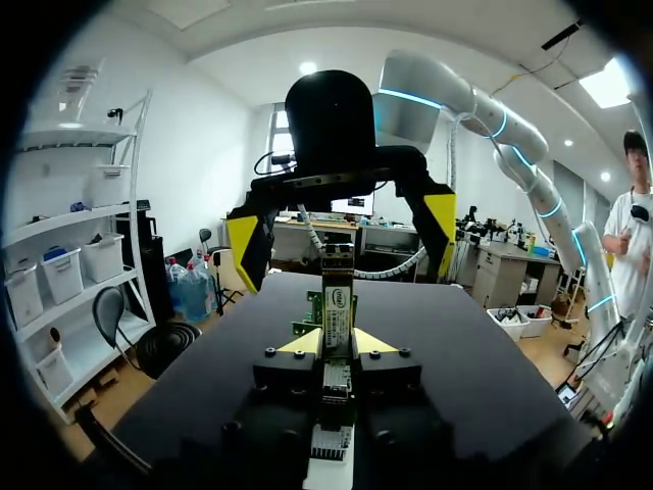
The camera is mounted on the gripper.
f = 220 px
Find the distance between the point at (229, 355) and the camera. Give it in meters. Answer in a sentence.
The estimated depth of the point at (229, 355) from the camera is 0.31 m.

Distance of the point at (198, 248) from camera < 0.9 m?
no

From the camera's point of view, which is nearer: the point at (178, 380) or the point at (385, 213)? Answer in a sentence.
Between the point at (178, 380) and the point at (385, 213), the one that comes first in depth is the point at (178, 380).

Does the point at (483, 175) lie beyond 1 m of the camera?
yes

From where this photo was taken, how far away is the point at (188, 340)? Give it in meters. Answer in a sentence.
The picture puts the point at (188, 340) at a depth of 0.60 m.

